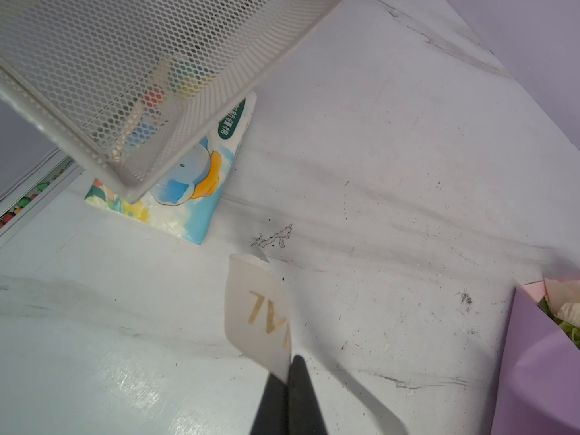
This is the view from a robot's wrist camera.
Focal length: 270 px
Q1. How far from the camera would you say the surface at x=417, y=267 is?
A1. Depth: 321 mm.

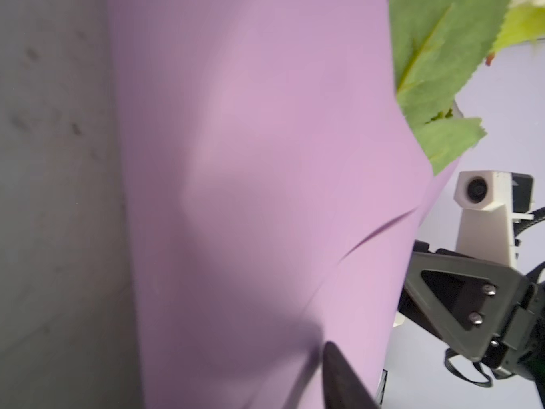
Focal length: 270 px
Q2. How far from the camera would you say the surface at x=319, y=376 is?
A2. Depth: 102 mm.

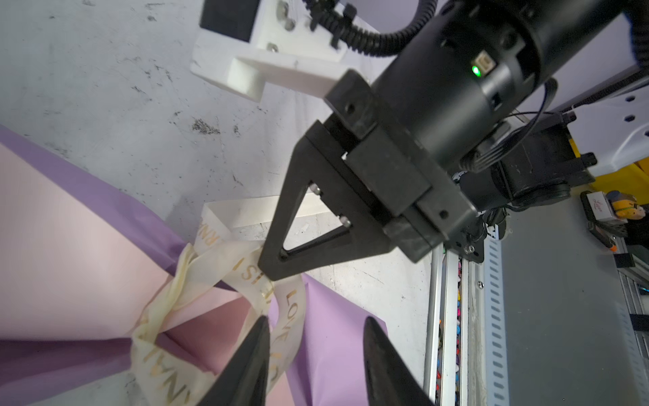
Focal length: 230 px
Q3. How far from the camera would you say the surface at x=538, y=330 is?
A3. Depth: 350 mm.

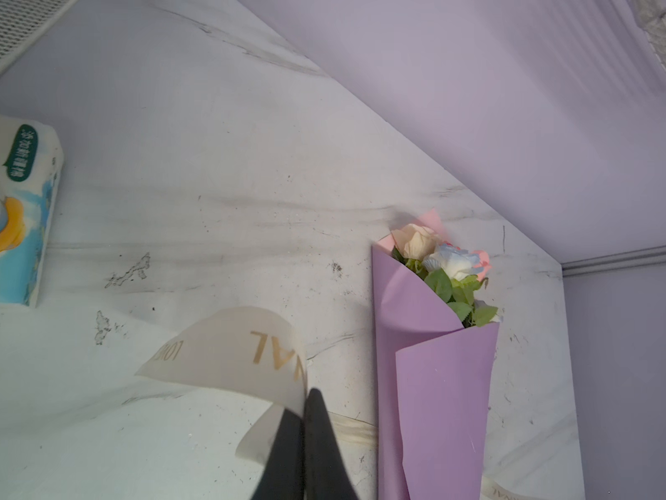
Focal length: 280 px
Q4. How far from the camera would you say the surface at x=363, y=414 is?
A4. Depth: 382 mm.

